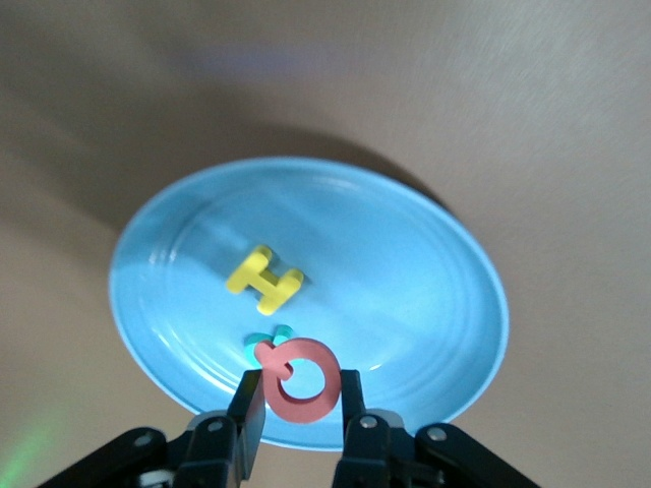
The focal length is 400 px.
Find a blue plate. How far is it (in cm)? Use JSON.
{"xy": [401, 294], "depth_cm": 20.0}
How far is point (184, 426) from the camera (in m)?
0.296
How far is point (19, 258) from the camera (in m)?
0.219
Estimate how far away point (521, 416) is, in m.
0.252
